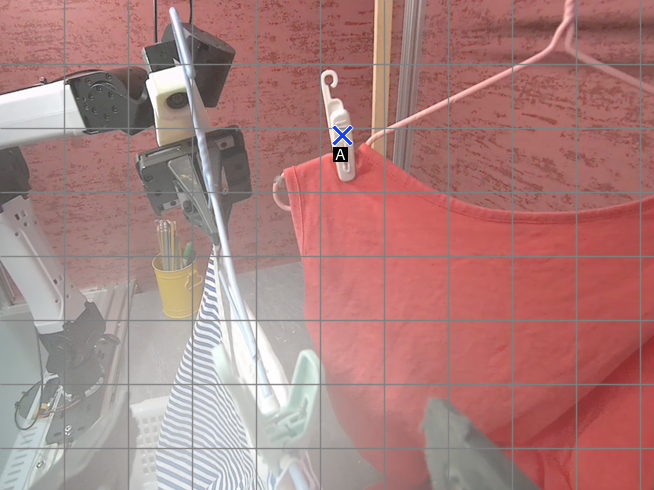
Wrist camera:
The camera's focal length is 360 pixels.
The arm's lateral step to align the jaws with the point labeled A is 4.7 centimeters right.
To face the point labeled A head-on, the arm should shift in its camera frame up.
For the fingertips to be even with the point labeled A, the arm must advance 20.0 centimeters.
